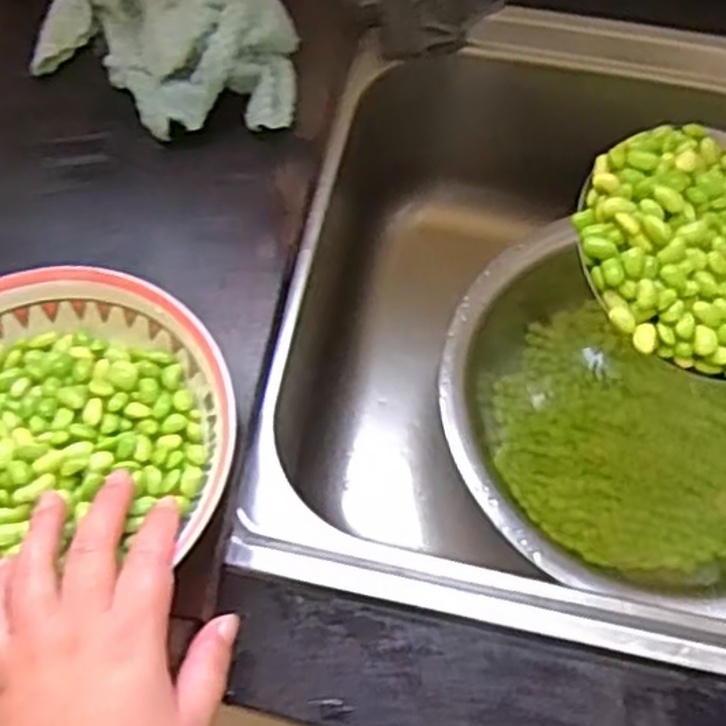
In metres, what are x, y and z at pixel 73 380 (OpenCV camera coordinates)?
(-0.146, 0.009, 0.438)

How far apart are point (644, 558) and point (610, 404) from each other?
0.12 m

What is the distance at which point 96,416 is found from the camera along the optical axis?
0.43m

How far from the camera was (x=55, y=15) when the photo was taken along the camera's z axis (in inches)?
22.40

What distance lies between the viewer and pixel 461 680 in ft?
1.47

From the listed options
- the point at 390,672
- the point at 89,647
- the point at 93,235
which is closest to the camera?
the point at 89,647

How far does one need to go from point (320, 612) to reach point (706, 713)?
200mm

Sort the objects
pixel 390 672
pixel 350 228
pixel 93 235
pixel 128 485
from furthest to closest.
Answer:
pixel 350 228 > pixel 93 235 > pixel 390 672 > pixel 128 485

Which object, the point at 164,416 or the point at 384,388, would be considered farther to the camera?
the point at 384,388

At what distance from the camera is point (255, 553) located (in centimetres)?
47.0

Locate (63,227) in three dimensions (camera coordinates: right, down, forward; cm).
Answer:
(-18.1, -8.2, 52.5)

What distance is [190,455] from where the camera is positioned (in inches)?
16.79

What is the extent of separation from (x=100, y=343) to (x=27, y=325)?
0.04 metres

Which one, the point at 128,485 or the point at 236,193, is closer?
the point at 128,485

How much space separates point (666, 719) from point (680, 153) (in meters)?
0.29

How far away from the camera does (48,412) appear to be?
428 mm

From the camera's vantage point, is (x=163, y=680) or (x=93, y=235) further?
(x=93, y=235)

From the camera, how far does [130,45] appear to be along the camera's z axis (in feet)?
1.83

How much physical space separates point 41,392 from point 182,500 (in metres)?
0.09

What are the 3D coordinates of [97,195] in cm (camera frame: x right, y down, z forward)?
(-16.4, -10.3, 53.5)

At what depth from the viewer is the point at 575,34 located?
63.9 cm

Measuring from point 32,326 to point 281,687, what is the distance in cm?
22.8

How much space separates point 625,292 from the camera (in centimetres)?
42.8
